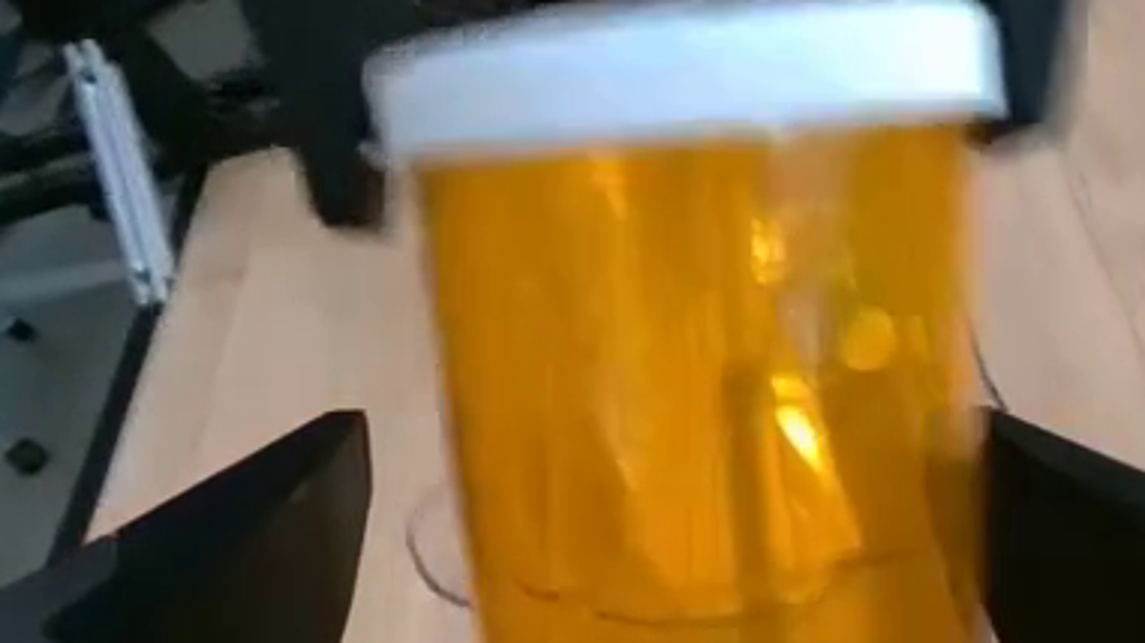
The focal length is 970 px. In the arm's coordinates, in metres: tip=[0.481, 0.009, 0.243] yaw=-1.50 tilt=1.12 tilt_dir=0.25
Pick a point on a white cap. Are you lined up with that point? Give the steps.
White cap: at (776, 58)
Going straight down, the gripper lands at: (672, 442)
Gap right in the image ≈ 0.022 m
Gap up in the image ≈ -0.008 m (measured parallel to the ground, though from here the point appears above the landing spot)
Image right, in the arm's axes = (cos(yaw), sin(yaw)) = (cos(-1.50), sin(-1.50)) = (0.071, -0.997)
Image up, in the arm's axes = (-sin(yaw), cos(yaw)) = (0.997, 0.071)
Move = gap right * image right + gap up * image up = 0.022 * (0.071, -0.997) + (-0.008) * (0.997, 0.071) = (-0.006, -0.023) m
Target = tip + move = (0.481, 0.009) + (-0.006, -0.023) = (0.475, -0.014) m
Length of the move = sqrt((-0.006)^2 + (-0.023)^2) = 0.024 m
Lined up (within 0.02 m)? 0.024 >= 0.02, so no
